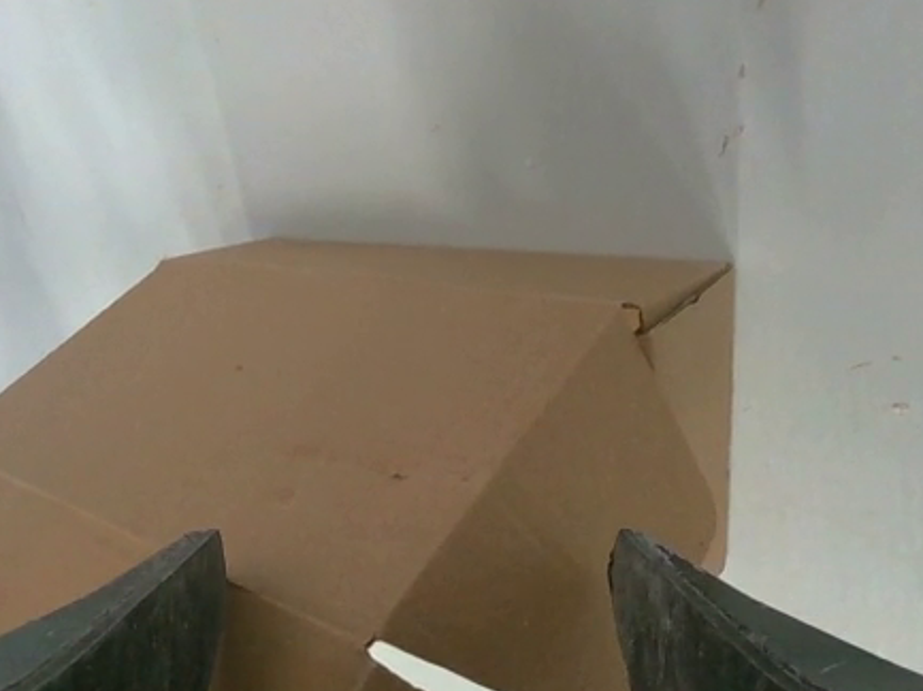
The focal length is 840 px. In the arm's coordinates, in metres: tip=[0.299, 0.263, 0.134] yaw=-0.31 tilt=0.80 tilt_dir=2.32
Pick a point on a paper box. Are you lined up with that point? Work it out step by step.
Paper box: at (420, 436)
Spot straight below the gripper: (410, 537)
Error right in the image ≈ -0.015 m
Error up in the image ≈ 0.007 m
Image right, in the arm's axes = (cos(yaw), sin(yaw)) = (cos(-0.31), sin(-0.31)) = (0.952, -0.305)
Image up, in the arm's axes = (-sin(yaw), cos(yaw)) = (0.305, 0.952)
Move = error right × image right + error up × image up = -0.015 × (0.952, -0.305) + 0.007 × (0.305, 0.952) = (-0.012, 0.011) m
Target = tip + move = (0.299, 0.263) + (-0.012, 0.011) = (0.287, 0.274) m
Length of the move = √((-0.012)² + 0.011²) = 0.016 m
Lined up (within 0.02 m)? 0.016 < 0.02, so yes
